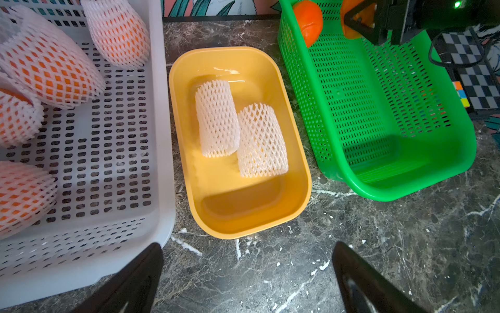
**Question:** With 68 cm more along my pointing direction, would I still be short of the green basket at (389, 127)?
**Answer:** nope

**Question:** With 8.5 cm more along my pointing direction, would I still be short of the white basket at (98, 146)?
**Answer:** yep

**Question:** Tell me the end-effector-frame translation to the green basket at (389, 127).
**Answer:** In the end effector's own frame, reaching the green basket at (389, 127) takes a move of 30.6 cm right, 3.7 cm down and 29.0 cm forward.

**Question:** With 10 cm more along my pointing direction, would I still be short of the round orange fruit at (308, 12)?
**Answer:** yep

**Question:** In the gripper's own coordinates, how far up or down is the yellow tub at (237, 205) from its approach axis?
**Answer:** The gripper's vertical error to the yellow tub at (237, 205), expressed in its own frame, is 10.5 cm down.

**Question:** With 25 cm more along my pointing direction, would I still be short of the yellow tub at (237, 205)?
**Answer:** nope

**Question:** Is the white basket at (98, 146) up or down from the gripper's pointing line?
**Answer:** For pointing at the white basket at (98, 146), the required vertical shift in gripper coordinates is down.

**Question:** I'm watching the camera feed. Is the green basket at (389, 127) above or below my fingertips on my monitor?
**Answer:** The green basket at (389, 127) appears above the fingertips in the photo.

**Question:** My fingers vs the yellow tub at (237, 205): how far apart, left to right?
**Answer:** It comes to 1.3 cm left.

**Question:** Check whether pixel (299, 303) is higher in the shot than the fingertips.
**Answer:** Nope.

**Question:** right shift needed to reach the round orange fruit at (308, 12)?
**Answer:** yep

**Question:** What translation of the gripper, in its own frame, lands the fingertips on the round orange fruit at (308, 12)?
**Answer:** Shift 10.8 cm right, 15.2 cm up and 30.7 cm forward.

